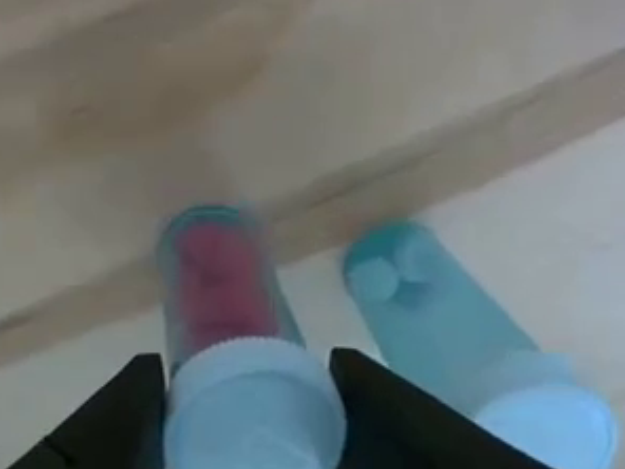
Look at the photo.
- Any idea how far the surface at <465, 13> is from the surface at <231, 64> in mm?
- Approximately 46 millimetres
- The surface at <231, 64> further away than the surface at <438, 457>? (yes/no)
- Yes
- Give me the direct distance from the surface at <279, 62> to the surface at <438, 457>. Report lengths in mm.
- Approximately 85 millimetres
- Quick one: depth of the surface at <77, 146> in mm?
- Approximately 131 millimetres
